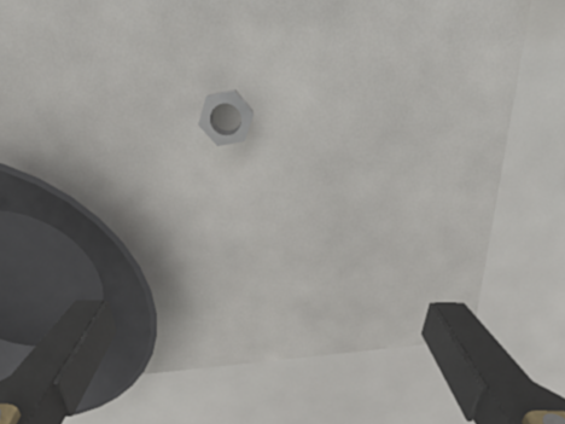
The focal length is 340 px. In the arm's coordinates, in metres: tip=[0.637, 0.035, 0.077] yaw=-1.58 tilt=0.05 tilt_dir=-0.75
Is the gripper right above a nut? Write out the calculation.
Nut: pixel (217, 131)
Spot straight below the gripper: (261, 202)
Error right in the picture: about -0.017 m
Error up in the picture: about 0.035 m
Picture right, in the arm's axes = (cos(yaw), sin(yaw)) = (cos(-1.58), sin(-1.58)) = (-0.009, -1.000)
Picture up, in the arm's axes = (-sin(yaw), cos(yaw)) = (1.000, -0.009)
Move = error right * picture right + error up * picture up = -0.017 * (-0.009, -1.000) + 0.035 * (1.000, -0.009) = (0.035, 0.017) m
Goal = tip + move = (0.637, 0.035) + (0.035, 0.017) = (0.672, 0.052) m
Length of the move = sqrt(0.035^2 + 0.017^2) = 0.039 m
Lined up (within 0.02 m)? 0.039 >= 0.02, so no
